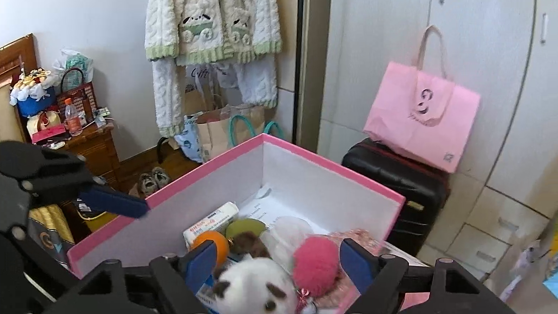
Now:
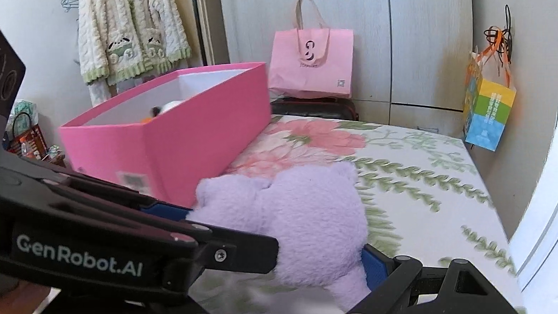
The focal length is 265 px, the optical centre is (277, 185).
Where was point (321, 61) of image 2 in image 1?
[434, 122]
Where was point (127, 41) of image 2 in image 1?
[207, 19]
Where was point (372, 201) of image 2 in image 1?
out of view
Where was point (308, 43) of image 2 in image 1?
[425, 92]
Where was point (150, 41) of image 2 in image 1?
[235, 23]
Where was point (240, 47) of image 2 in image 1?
[342, 62]
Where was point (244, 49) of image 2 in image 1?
[346, 66]
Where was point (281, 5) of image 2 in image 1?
[404, 29]
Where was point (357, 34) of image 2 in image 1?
[481, 99]
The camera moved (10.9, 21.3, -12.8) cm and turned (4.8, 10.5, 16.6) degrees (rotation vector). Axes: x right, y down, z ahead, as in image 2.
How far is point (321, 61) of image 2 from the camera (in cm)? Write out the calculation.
Same point in image 1: (434, 122)
Lens distortion: too large to triangulate
Depth ≈ 87.4 cm
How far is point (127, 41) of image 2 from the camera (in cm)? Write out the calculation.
Same point in image 1: (207, 19)
Lens distortion: too large to triangulate
Depth ≈ 89.6 cm
